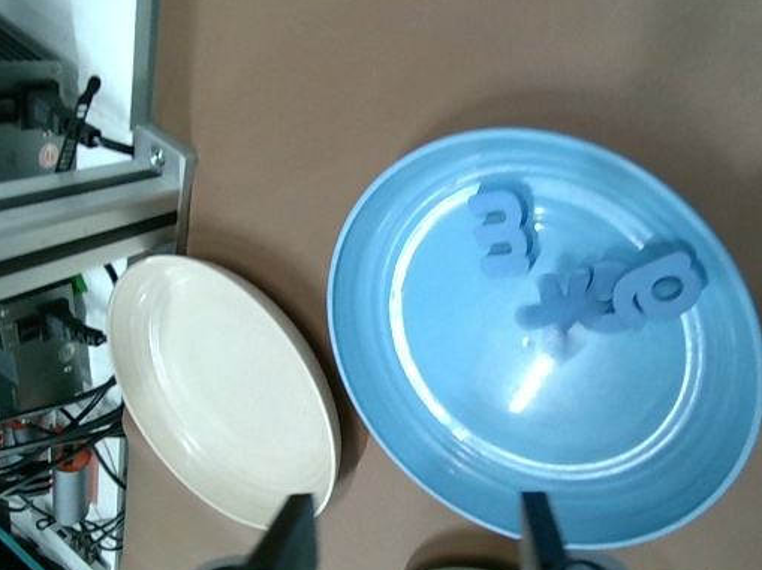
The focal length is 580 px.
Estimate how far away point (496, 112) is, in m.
0.242
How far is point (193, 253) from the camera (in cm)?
36.0
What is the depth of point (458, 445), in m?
0.313
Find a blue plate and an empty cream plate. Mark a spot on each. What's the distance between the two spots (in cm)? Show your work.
Blue plate: pixel (617, 424), depth ≈ 26.6 cm
Empty cream plate: pixel (220, 385), depth ≈ 39.6 cm
Difference in the image plane ≈ 23.6 cm
Depth difference = 39.6 - 26.6 = 13.0 cm
Straight-line distance = √(difference in the image plane² + depth difference²) = √(23.6² + 13.0²) = 26.9 cm
